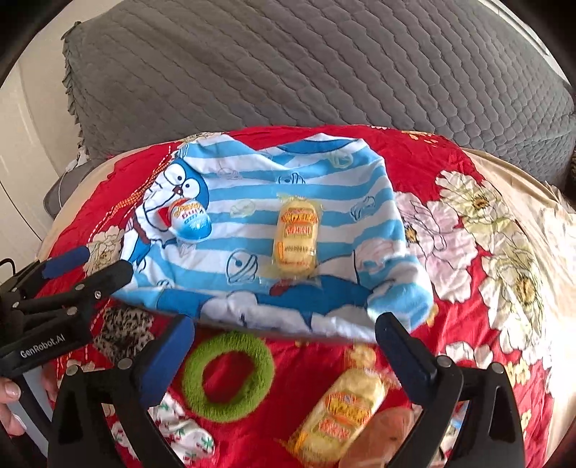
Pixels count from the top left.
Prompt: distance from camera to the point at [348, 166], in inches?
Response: about 10.0in

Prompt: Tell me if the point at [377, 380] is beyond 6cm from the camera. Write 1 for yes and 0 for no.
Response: 1

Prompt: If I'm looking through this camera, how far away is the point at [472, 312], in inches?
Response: about 6.0in

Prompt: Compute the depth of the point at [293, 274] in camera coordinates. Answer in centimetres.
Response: about 19.4cm

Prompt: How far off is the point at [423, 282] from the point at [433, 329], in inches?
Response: about 2.7in

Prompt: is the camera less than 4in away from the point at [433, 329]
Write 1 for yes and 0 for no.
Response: 0

